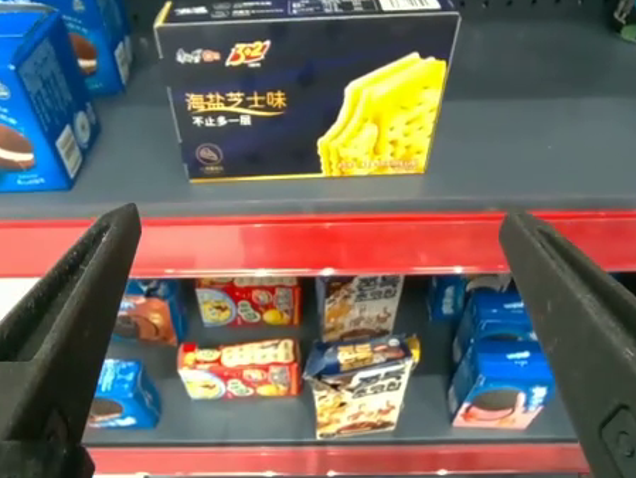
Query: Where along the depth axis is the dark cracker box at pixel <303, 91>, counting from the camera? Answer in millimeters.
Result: around 265 mm
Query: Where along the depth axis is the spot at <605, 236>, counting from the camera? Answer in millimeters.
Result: around 307 mm
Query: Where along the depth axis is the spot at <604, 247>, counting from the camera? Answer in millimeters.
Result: around 310 mm
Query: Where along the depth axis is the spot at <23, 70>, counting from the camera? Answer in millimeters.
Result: around 244 mm
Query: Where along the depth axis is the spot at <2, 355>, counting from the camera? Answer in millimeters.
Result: around 74 mm
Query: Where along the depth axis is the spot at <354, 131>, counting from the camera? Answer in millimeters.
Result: around 287 mm
